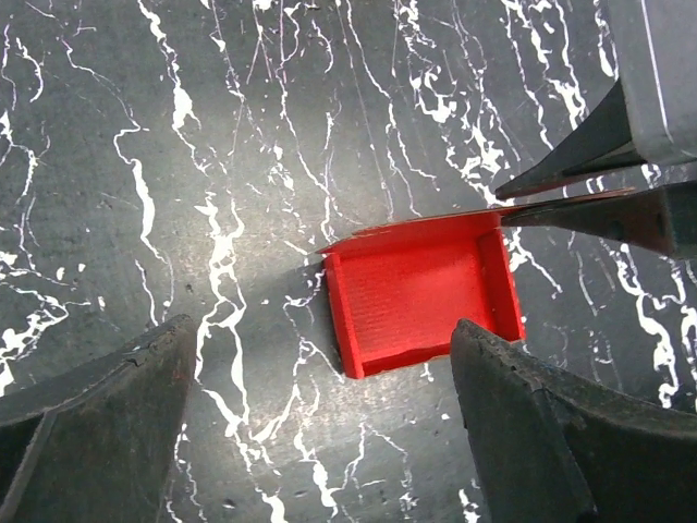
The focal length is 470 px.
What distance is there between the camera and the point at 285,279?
0.311 metres

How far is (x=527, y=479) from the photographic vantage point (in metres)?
0.092

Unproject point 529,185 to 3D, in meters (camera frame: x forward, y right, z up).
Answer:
(0.214, 0.081, 0.034)

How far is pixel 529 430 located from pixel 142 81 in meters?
0.303

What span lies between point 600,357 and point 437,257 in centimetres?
16.7

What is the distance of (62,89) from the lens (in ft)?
0.917

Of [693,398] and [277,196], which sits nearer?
[277,196]

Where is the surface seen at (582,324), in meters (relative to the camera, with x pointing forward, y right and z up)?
(0.385, 0.188, -0.051)

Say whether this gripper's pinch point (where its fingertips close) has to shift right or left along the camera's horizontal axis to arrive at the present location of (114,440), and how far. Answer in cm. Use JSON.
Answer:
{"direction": "left", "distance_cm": 3.7}

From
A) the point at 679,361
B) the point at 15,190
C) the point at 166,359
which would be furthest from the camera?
the point at 679,361

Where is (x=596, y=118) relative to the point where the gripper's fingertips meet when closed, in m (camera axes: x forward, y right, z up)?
(0.022, 0.097, 0.070)

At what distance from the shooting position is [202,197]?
29.9 centimetres

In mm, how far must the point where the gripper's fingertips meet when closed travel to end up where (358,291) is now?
176

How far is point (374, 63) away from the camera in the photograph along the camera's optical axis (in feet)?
1.155

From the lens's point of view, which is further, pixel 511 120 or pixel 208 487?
pixel 511 120

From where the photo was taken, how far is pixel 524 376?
9.4cm

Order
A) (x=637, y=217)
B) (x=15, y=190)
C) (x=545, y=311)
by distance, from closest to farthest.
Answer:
(x=637, y=217), (x=15, y=190), (x=545, y=311)

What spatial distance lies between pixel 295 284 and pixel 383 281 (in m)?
0.062

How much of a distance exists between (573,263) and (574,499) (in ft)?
1.147

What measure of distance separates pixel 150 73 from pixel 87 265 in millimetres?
129

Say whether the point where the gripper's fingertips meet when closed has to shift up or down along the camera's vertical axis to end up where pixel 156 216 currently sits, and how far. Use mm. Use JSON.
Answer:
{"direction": "up", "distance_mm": 47}

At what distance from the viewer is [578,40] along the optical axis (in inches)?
16.60

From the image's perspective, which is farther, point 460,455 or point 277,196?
point 460,455

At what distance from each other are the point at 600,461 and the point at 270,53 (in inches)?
12.75

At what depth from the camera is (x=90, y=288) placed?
27.2 cm

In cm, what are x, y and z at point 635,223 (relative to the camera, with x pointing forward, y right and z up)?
(16.0, 9.6, 1.3)

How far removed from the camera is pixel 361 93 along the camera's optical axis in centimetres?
34.6
